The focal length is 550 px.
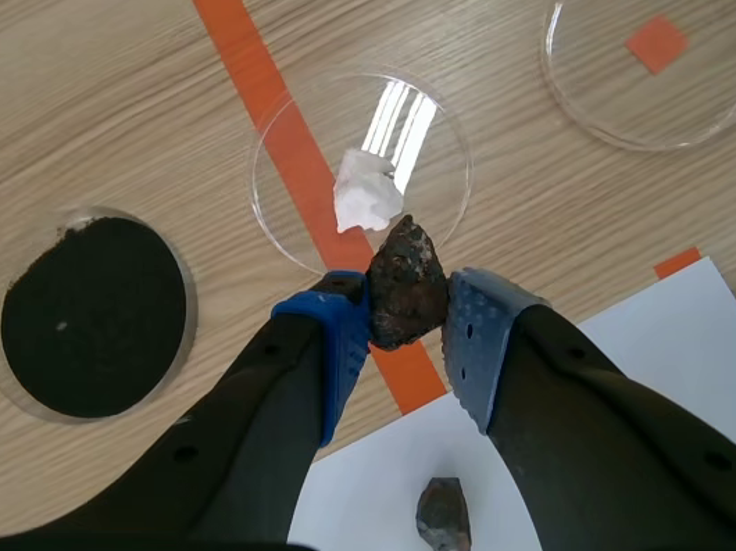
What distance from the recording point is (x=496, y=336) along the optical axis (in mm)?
119

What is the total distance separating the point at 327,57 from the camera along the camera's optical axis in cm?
24.1

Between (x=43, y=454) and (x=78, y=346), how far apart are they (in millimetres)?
46

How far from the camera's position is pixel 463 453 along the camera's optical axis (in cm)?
21.0

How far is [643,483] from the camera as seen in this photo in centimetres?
7.6

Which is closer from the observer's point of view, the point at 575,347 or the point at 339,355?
the point at 575,347

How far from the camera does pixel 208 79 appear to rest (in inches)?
9.51

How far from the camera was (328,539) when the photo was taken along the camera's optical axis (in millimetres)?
206

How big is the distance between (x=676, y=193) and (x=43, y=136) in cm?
27.2

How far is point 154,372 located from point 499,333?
0.504 feet

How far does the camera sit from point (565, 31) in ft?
0.778

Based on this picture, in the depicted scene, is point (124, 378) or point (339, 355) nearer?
point (339, 355)

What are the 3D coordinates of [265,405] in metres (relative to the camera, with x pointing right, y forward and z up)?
(-0.017, 0.088, -0.021)

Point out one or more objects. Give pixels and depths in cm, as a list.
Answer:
- orange tape (245, 54): 24.3 cm

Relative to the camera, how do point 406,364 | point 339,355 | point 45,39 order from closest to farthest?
point 339,355 → point 406,364 → point 45,39

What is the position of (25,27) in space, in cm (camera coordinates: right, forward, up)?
(-15.8, 25.0, 11.5)

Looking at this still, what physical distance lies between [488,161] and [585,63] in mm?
60

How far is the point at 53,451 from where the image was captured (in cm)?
21.7
